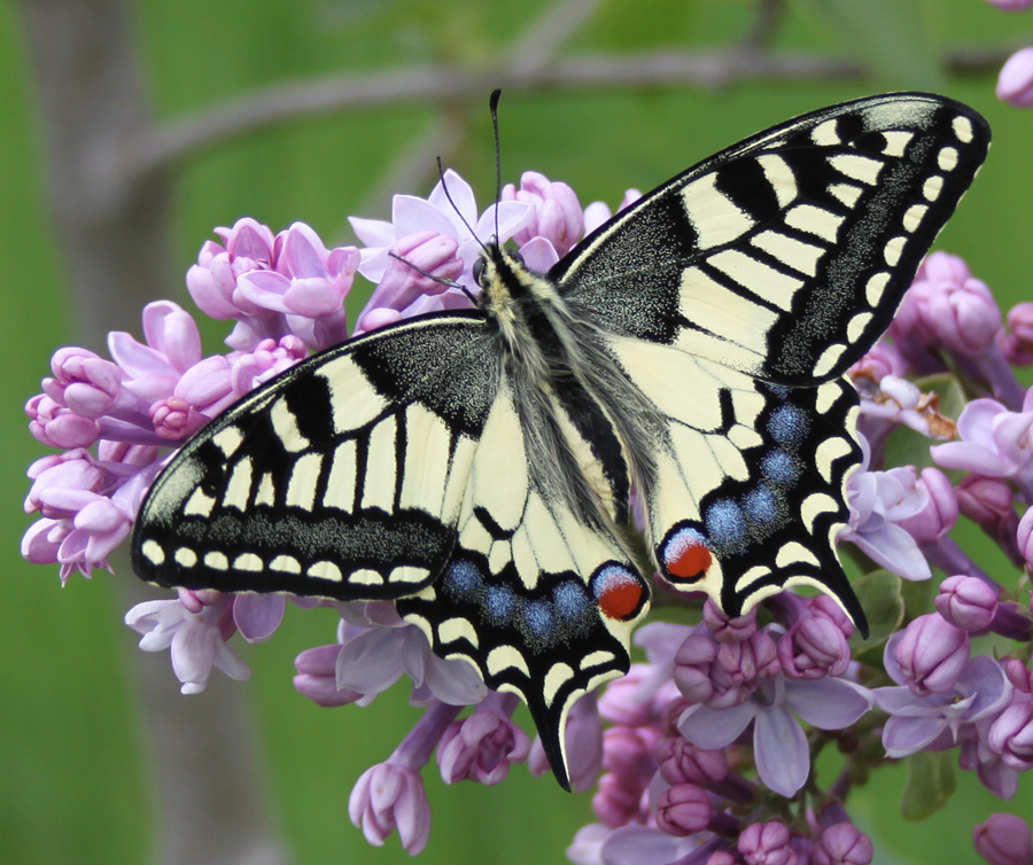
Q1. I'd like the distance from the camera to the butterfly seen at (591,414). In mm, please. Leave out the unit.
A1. 156

